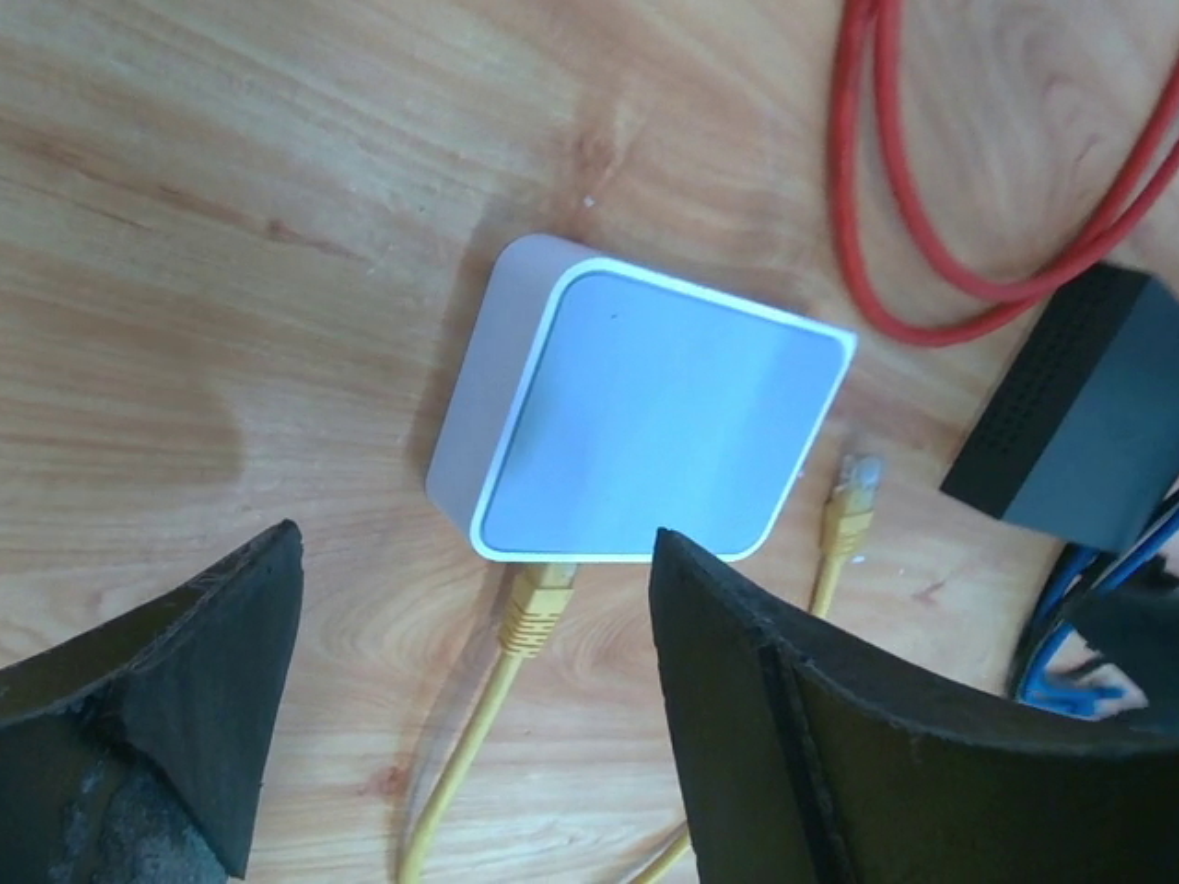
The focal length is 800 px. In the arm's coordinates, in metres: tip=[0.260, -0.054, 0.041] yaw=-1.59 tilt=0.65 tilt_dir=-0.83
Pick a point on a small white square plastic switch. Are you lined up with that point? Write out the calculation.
Small white square plastic switch: at (643, 415)
Spot straight below the gripper: (391, 458)
Error right in the image ≈ 0.053 m
Error up in the image ≈ 0.009 m
Image right, in the arm's axes = (cos(yaw), sin(yaw)) = (cos(-1.59), sin(-1.59)) = (-0.019, -1.000)
Image up, in the arm's axes = (-sin(yaw), cos(yaw)) = (1.000, -0.019)
Move = error right × image right + error up × image up = 0.053 × (-0.019, -1.000) + 0.009 × (1.000, -0.019) = (0.008, -0.053) m
Goal = tip + move = (0.260, -0.054) + (0.008, -0.053) = (0.268, -0.107) m
Distance to move = √(0.008² + (-0.053)²) = 0.054 m
Lined up (within 0.02 m)? 0.054 ≥ 0.02, so no
